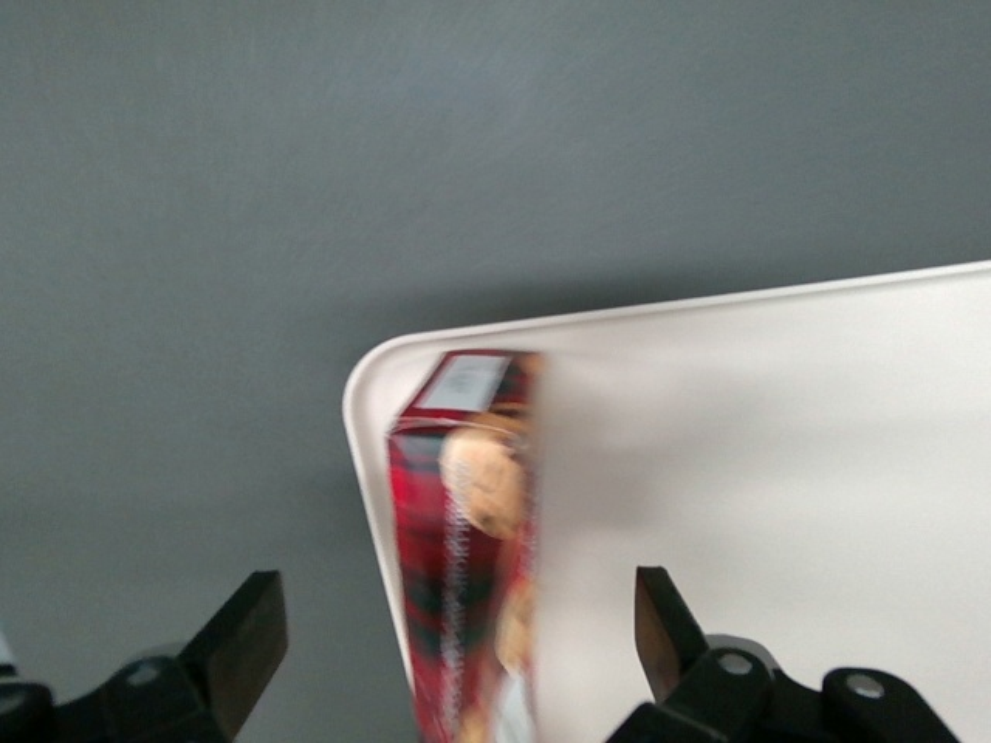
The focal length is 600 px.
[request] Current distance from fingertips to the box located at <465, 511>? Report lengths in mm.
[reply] The gap between the jaw tips and the box located at <465, 511> is about 47 millimeters.
